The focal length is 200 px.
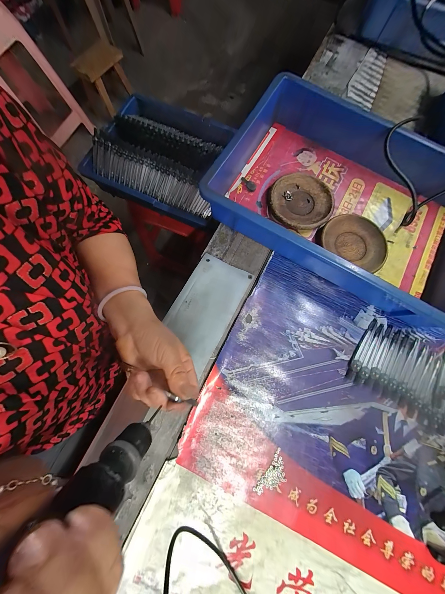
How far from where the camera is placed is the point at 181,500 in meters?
0.272

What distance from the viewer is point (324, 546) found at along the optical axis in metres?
0.266

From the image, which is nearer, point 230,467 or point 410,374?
point 230,467

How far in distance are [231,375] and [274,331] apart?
0.325ft

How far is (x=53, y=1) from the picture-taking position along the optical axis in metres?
1.005

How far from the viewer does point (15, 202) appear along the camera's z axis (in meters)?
0.173

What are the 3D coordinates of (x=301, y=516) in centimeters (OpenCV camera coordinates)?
(10.9, 30.1, 27.3)

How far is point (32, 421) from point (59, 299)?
0.403 feet

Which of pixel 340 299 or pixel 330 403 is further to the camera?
pixel 340 299

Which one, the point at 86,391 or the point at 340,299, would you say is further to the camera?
the point at 340,299

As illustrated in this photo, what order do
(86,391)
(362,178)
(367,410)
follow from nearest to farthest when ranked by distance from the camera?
(86,391), (367,410), (362,178)

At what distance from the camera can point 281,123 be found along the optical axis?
0.399 metres

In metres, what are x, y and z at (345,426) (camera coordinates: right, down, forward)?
(0.186, 0.195, 0.301)

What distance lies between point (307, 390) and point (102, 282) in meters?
0.343

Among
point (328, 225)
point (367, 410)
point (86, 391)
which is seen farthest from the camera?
point (328, 225)

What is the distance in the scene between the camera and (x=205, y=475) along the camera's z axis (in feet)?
0.912

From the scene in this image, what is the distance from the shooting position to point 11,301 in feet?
0.549

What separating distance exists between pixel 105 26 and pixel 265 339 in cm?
173.9

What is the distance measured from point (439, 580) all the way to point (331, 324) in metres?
0.348

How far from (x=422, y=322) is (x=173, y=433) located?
16.76 inches

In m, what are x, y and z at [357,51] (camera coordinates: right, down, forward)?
(0.323, -0.587, 0.475)

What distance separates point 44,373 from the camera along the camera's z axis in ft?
0.650

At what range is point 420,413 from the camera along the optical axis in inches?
11.87
